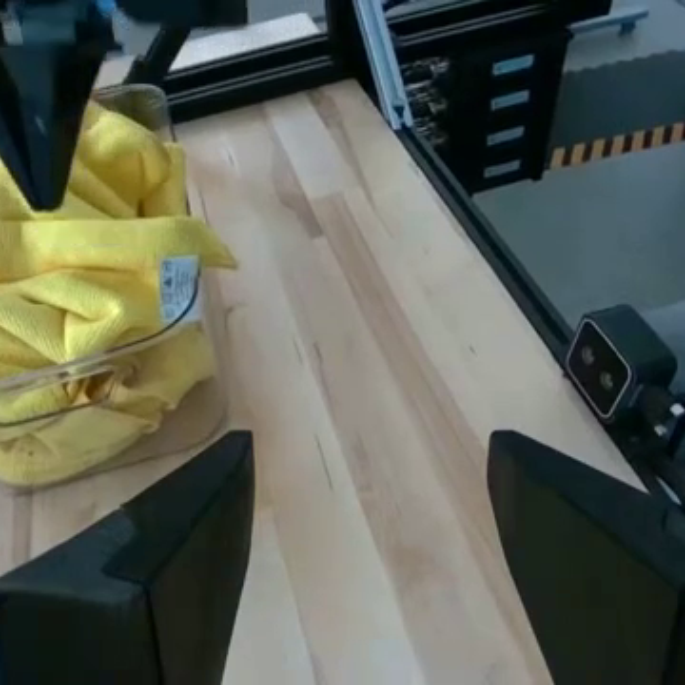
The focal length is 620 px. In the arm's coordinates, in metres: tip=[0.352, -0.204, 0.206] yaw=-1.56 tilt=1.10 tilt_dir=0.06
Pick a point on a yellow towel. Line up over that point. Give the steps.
Yellow towel: at (18, 292)
Going straight down, the gripper lands: below the picture
Error right in the picture ~ -0.169 m
Error up in the picture ~ 0.168 m
Picture right, in the arm's axes = (cos(yaw), sin(yaw)) = (cos(-1.56), sin(-1.56)) = (0.011, -1.000)
Picture up, in the arm's axes = (-sin(yaw), cos(yaw)) = (1.000, 0.011)
Move = error right * picture right + error up * picture up = -0.169 * (0.011, -1.000) + 0.168 * (1.000, 0.011) = (0.166, 0.171) m
New position = tip + move = (0.352, -0.204) + (0.166, 0.171) = (0.518, -0.033) m
Distance to move = sqrt(0.166**2 + 0.171**2) = 0.238 m
Already lined up (within 0.02 m)? 0.238 >= 0.02, so no
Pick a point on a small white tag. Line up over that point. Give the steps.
Small white tag: at (179, 267)
Going straight down, the gripper lands: below the picture
Error right in the picture ~ -0.087 m
Error up in the picture ~ 0.174 m
Picture right, in the arm's axes = (cos(yaw), sin(yaw)) = (cos(-1.56), sin(-1.56)) = (0.011, -1.000)
Picture up, in the arm's axes = (-sin(yaw), cos(yaw)) = (1.000, 0.011)
Move = error right * picture right + error up * picture up = -0.087 * (0.011, -1.000) + 0.174 * (1.000, 0.011) = (0.173, 0.089) m
New position = tip + move = (0.352, -0.204) + (0.173, 0.089) = (0.525, -0.115) m
Distance to move = sqrt(0.173**2 + 0.089**2) = 0.195 m
Already lined up (within 0.02 m)? 0.195 >= 0.02, so no
